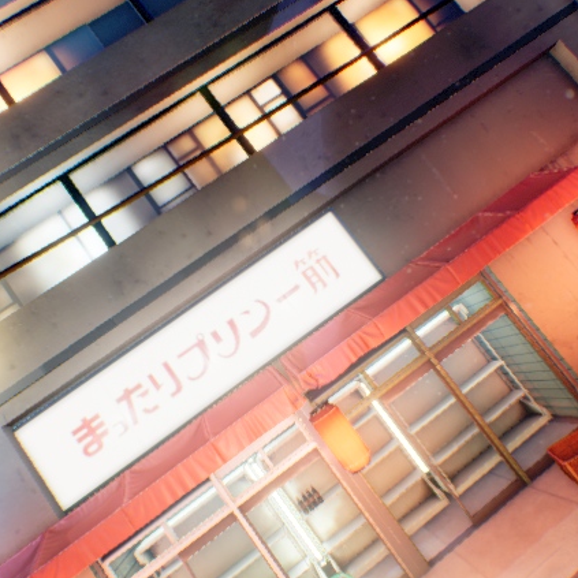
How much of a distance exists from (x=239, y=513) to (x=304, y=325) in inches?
118

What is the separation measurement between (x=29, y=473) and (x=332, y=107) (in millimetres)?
7467

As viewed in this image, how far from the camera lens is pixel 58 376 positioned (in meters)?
6.38

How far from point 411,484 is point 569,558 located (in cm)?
303

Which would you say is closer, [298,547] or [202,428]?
[202,428]

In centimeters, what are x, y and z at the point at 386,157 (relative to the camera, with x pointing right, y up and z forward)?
(161, 215, 754)

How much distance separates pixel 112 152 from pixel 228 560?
24.9ft

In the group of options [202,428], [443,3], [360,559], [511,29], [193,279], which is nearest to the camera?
[443,3]

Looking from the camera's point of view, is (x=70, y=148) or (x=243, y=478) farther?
(x=243, y=478)

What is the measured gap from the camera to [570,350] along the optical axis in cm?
697

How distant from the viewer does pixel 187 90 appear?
25.3 ft

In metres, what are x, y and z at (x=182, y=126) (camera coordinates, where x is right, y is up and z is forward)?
(-2.01, 3.01, 8.40)

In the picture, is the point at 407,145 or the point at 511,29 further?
the point at 511,29

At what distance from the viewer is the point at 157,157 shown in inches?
332

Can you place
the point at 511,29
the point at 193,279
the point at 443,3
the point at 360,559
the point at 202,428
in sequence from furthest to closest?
the point at 511,29 → the point at 360,559 → the point at 193,279 → the point at 202,428 → the point at 443,3

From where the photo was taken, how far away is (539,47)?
8218mm

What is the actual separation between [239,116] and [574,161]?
5.97m

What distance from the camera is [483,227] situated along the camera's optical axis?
6796 mm

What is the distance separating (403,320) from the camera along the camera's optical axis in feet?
19.4

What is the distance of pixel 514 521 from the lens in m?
5.97

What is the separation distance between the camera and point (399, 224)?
759 centimetres

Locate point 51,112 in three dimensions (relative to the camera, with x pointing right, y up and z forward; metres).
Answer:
(-3.94, 2.88, 7.36)

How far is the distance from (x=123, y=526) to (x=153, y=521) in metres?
1.18
